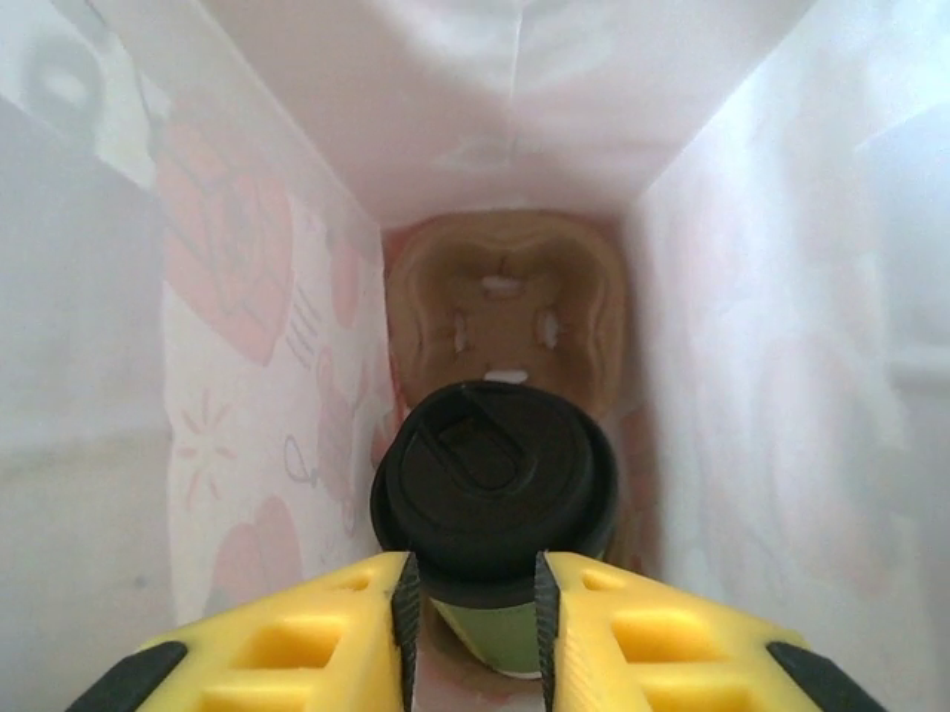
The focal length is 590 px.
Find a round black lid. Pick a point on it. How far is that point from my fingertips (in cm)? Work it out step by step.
Where the fingertips would meet: pixel (479, 582), depth ≈ 9.3 cm
Round black lid: pixel (490, 478), depth ≈ 19.0 cm
Ahead = object depth - fingertip depth = 19.0 - 9.3 = 9.7 cm
Right of the fingertips ≈ 0.4 cm
Down from the fingertips ≈ 0.2 cm
Total distance = √(ahead² + right² + down²) = √(9.7² + 0.4² + 0.2²) = 9.7 cm
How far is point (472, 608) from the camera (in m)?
0.179
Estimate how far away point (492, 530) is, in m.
0.178
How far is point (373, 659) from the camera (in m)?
0.066
